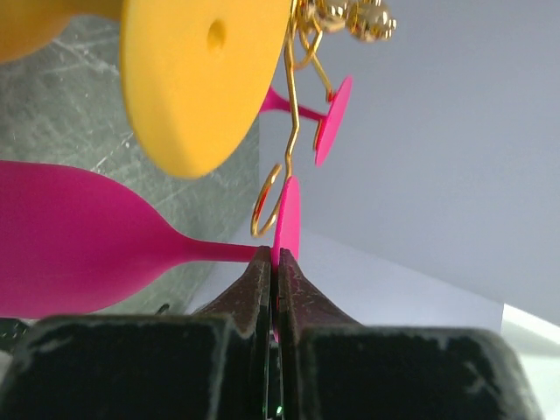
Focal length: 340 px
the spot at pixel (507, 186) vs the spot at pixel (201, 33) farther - the spot at pixel (507, 186)
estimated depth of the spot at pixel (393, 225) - 1026 millimetres
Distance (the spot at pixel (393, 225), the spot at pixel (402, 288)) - 221 millimetres
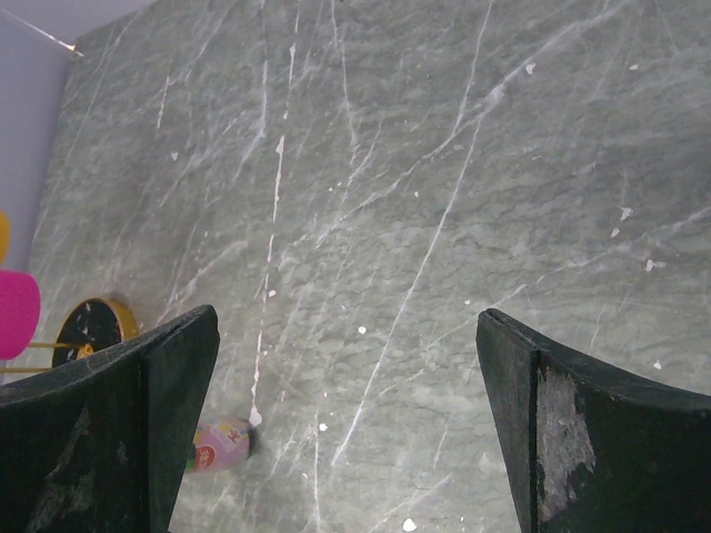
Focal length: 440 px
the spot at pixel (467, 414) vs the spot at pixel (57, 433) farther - the spot at pixel (467, 414)
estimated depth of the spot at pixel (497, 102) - 374 millimetres
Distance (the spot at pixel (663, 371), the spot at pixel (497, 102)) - 242 millimetres
